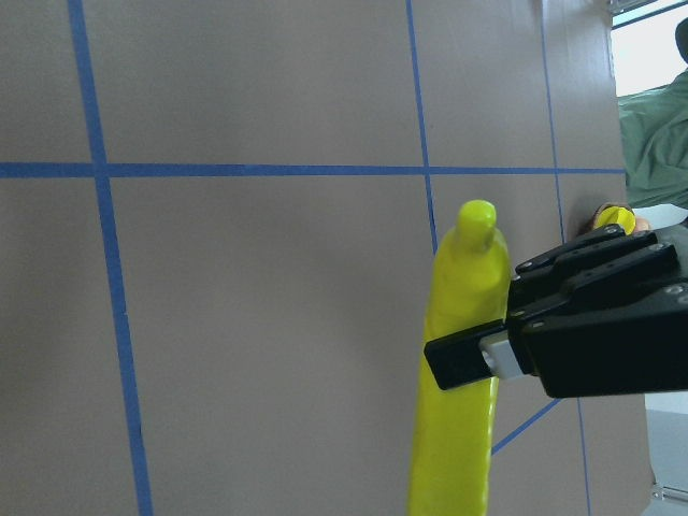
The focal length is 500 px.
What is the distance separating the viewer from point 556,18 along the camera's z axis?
938mm

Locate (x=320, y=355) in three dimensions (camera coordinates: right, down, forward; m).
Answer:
(-0.023, 0.094, 0.492)

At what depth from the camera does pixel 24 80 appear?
324 millimetres

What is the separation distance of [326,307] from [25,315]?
26.0cm

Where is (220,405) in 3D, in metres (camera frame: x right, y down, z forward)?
(-0.102, 0.120, 0.412)

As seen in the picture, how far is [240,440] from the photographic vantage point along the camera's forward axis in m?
0.423

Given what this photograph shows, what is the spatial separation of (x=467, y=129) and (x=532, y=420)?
18.51 inches

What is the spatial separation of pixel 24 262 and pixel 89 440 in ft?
0.418

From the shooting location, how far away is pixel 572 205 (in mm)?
952

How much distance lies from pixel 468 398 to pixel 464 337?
33 millimetres

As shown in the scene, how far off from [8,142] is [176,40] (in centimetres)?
15.5

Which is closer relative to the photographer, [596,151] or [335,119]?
[335,119]

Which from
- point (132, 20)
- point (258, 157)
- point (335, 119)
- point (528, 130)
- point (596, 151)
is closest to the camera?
point (132, 20)

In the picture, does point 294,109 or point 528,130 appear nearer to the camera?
point 294,109

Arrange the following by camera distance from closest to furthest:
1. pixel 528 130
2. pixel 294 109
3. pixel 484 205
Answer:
pixel 484 205 < pixel 294 109 < pixel 528 130

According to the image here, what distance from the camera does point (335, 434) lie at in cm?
50.0

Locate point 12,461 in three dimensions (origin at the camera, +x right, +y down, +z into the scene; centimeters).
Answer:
(-20.6, 12.6, 30.8)

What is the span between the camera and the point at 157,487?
1.220ft

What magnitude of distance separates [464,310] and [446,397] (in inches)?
1.65

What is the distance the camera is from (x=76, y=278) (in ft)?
1.116

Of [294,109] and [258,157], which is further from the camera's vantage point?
[294,109]

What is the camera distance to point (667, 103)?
166.7 centimetres

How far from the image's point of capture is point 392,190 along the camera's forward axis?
58.1 cm
